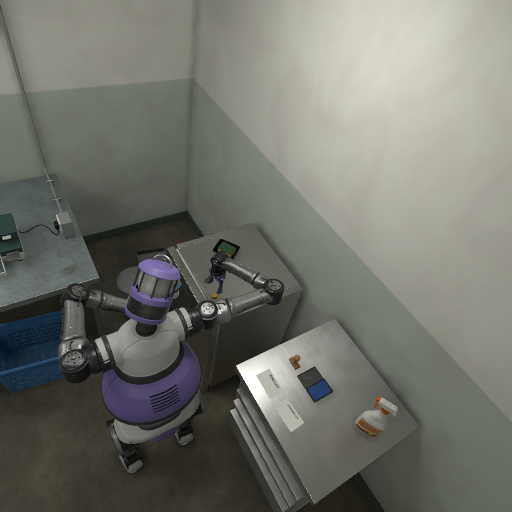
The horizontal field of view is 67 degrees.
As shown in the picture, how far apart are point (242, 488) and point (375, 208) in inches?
71.17

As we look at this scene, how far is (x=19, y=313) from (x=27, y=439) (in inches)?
36.24

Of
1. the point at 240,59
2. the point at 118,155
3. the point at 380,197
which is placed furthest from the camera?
the point at 118,155

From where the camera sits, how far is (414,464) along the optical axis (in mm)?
1899

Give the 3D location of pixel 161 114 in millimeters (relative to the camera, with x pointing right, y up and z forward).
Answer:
(-694, 1039, 2831)

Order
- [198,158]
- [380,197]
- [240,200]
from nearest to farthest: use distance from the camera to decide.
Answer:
[380,197] < [240,200] < [198,158]

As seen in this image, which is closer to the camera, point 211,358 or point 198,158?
point 211,358

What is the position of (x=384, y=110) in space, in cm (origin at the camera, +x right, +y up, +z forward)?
(48.5, 55.0, 145.6)

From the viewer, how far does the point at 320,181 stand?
1.891 m

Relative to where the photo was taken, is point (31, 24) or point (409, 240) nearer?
point (409, 240)

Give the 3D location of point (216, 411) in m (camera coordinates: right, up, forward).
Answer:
(-0.262, -1.033, 2.560)

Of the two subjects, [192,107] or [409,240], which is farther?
[192,107]

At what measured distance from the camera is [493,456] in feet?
4.871

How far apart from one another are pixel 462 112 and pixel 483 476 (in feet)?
4.623

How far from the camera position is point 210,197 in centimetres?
311.5

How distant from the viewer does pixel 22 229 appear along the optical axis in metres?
2.291

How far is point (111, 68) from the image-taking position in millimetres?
2427

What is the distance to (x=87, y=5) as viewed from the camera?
2.131 meters

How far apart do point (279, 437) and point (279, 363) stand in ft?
1.114

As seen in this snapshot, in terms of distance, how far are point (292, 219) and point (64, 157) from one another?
1.683 meters

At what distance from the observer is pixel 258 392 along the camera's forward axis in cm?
175.0

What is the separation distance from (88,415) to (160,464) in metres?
0.550

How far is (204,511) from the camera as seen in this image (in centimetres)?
218.0
